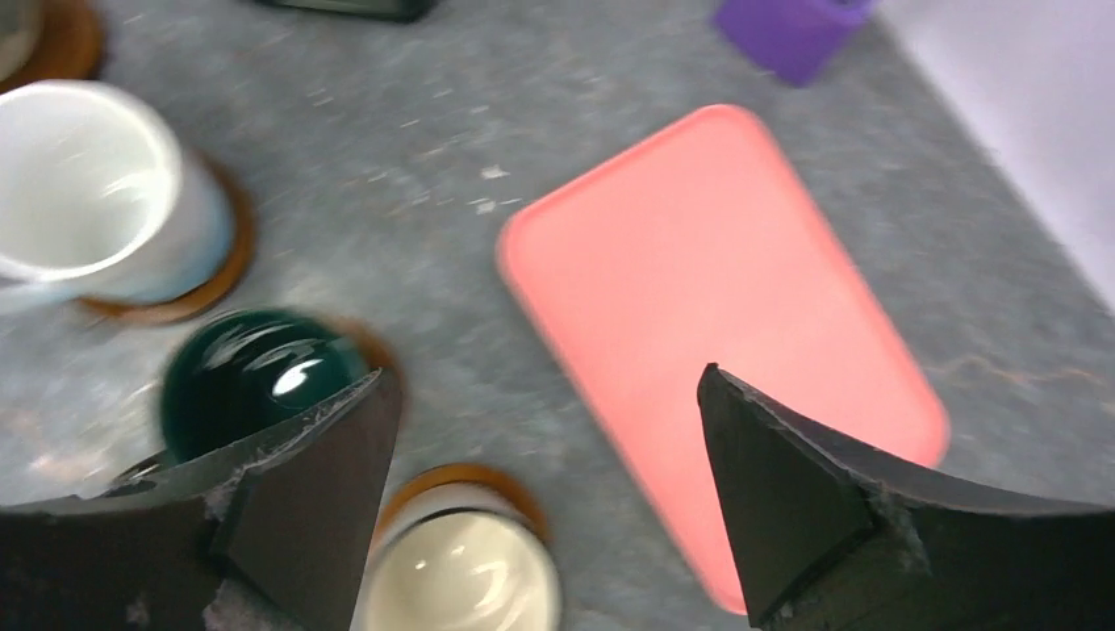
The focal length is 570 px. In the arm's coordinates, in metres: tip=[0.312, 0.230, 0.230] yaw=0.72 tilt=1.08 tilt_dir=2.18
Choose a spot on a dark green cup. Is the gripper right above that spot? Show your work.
Dark green cup: at (264, 362)
Going straight down, the gripper lands at: (477, 404)
Offset right in the picture ≈ -0.111 m
Offset up in the picture ≈ 0.018 m
Picture right, in the arm's axes = (cos(yaw), sin(yaw)) = (cos(0.72), sin(0.72)) = (0.752, 0.659)
Picture up, in the arm's axes = (-sin(yaw), cos(yaw)) = (-0.659, 0.752)
Move = offset right × picture right + offset up × picture up = -0.111 × (0.752, 0.659) + 0.018 × (-0.659, 0.752) = (-0.095, -0.060) m
Goal = tip + move = (0.312, 0.230) + (-0.095, -0.060) = (0.217, 0.170) m
Distance to move = √((-0.095)² + (-0.060)²) = 0.112 m
Lined up (within 0.02 m)? 0.112 ≥ 0.02, so no
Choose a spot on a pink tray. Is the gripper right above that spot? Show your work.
Pink tray: at (675, 266)
Going straight down, the gripper lands at: (477, 404)
Offset right in the picture ≈ 0.135 m
Offset up in the picture ≈ 0.097 m
Picture right, in the arm's axes = (cos(yaw), sin(yaw)) = (cos(0.72), sin(0.72)) = (0.752, 0.659)
Picture up, in the arm's axes = (-sin(yaw), cos(yaw)) = (-0.659, 0.752)
Move = offset right × picture right + offset up × picture up = 0.135 × (0.752, 0.659) + 0.097 × (-0.659, 0.752) = (0.038, 0.162) m
Goal = tip + move = (0.312, 0.230) + (0.038, 0.162) = (0.350, 0.392) m
Distance to move = √(0.038² + 0.162²) = 0.166 m
Lined up (within 0.02 m)? 0.166 ≥ 0.02, so no
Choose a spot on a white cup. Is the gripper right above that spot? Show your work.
White cup: at (113, 204)
Going straight down, the gripper lands at: (477, 404)
Offset right in the picture ≈ -0.210 m
Offset up in the picture ≈ 0.110 m
Picture right, in the arm's axes = (cos(yaw), sin(yaw)) = (cos(0.72), sin(0.72)) = (0.752, 0.659)
Picture up, in the arm's axes = (-sin(yaw), cos(yaw)) = (-0.659, 0.752)
Move = offset right × picture right + offset up × picture up = -0.210 × (0.752, 0.659) + 0.110 × (-0.659, 0.752) = (-0.230, -0.056) m
Goal = tip + move = (0.312, 0.230) + (-0.230, -0.056) = (0.082, 0.174) m
Distance to move = √((-0.230)² + (-0.056)²) = 0.237 m
Lined up (within 0.02 m)? 0.237 ≥ 0.02, so no
